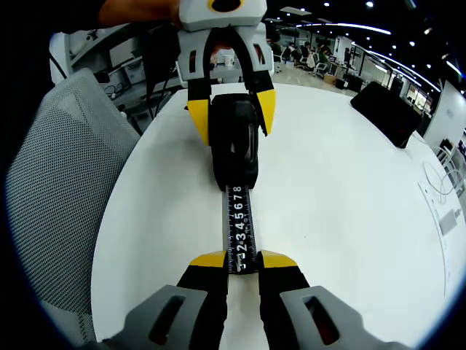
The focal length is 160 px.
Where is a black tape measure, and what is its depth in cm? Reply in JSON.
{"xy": [242, 251], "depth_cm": 11.8}
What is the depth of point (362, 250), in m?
0.11
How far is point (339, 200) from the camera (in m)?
0.15
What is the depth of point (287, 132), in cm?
23.5
